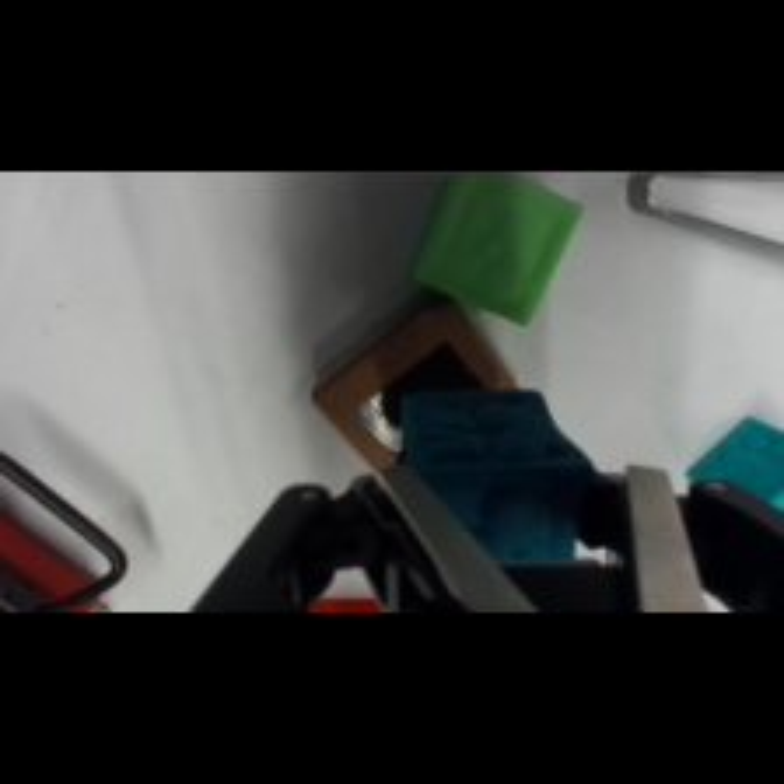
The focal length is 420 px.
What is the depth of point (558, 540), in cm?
12.8
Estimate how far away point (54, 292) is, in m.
0.228
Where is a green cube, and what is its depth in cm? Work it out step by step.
Position in the image: (495, 239)
Endpoints: (435, 214), (556, 269)
Size in pixels = √((556 − 435)² + (269 − 214)²) = 133 px
Actual size ≈ 6.0 cm
Distance = focal length × actual size / size in pixels = 420 × 6.0 / 133 = 18.9 cm
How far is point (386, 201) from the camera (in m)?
0.225
